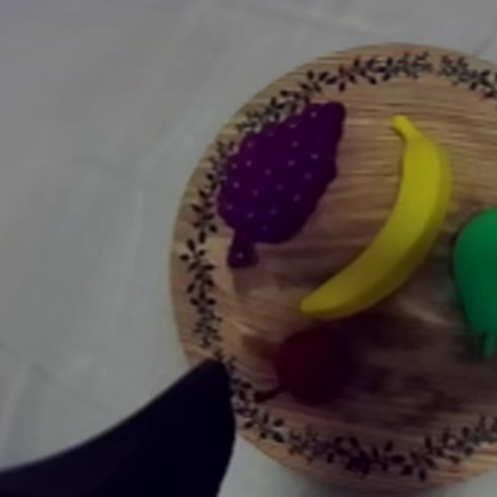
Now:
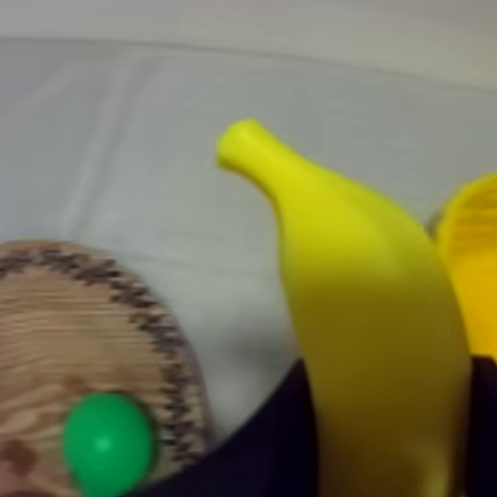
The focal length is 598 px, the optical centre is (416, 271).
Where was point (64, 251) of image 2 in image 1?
[472, 65]
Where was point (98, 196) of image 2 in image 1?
out of view
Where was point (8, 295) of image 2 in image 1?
[394, 99]
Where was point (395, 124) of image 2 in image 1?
out of view
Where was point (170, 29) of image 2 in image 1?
out of view
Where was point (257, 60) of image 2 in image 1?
out of view
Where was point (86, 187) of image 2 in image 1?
[492, 9]
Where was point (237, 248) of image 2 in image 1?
out of view
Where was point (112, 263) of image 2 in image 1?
out of view
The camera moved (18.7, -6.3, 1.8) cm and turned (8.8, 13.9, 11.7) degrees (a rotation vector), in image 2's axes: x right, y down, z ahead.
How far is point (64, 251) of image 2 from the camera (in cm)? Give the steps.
In image 1: (472, 65)
Lens distortion: too large to triangulate
Depth ≈ 39.7 cm
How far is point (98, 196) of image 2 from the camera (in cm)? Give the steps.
In image 1: out of view, so can't triangulate
Depth ≈ 42.8 cm
